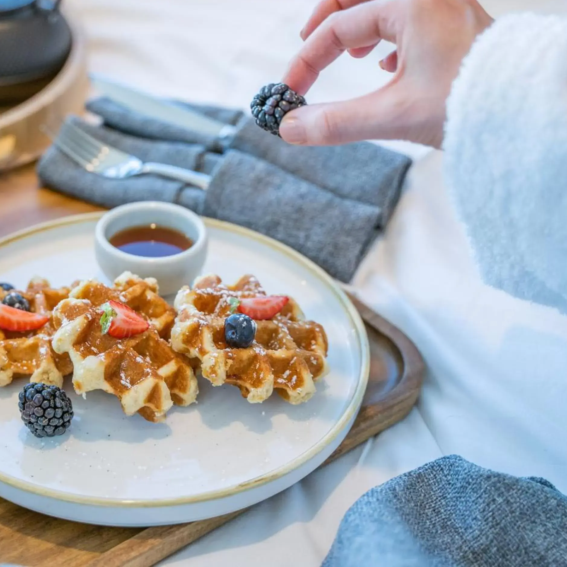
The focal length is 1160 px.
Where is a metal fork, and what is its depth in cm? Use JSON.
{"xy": [117, 158], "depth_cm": 84.1}
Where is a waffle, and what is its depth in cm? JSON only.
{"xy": [268, 353], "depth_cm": 64.5}
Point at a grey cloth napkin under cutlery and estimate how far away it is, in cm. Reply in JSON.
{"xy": [246, 182], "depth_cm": 79.3}
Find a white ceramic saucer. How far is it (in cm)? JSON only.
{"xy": [123, 445], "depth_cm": 62.4}
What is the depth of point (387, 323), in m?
0.72
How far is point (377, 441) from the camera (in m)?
0.67
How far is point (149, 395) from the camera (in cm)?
62.0
